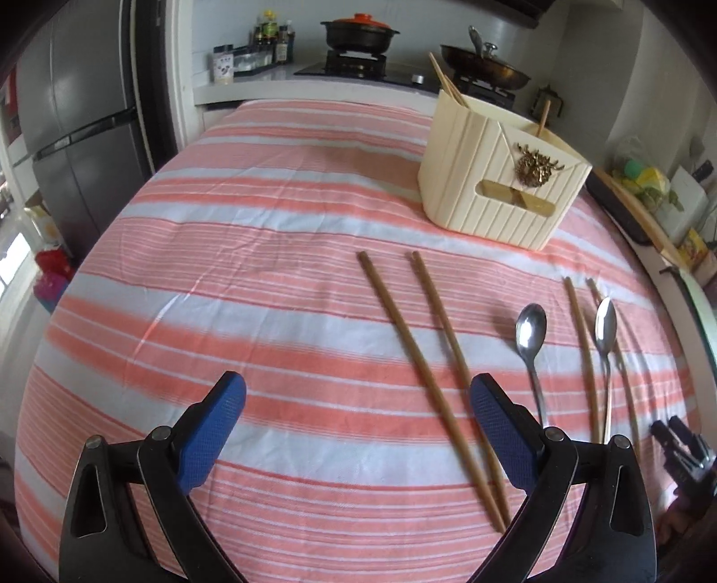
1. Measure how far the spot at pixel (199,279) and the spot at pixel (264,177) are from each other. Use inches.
6.1 inches.
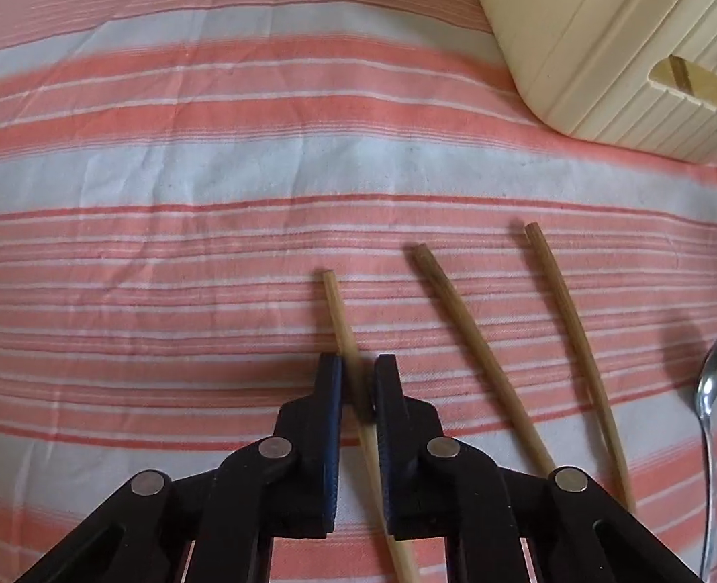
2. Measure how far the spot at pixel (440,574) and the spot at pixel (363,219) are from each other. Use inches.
4.9 inches.
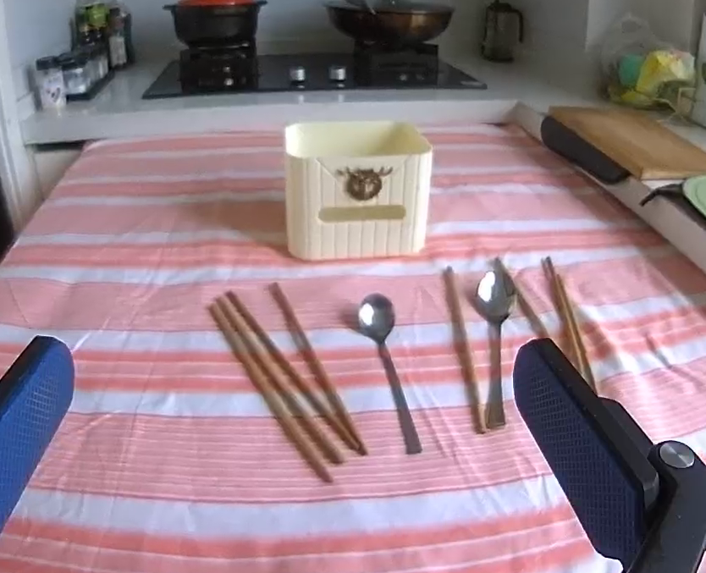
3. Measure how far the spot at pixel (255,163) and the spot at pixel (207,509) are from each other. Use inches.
24.3 inches.
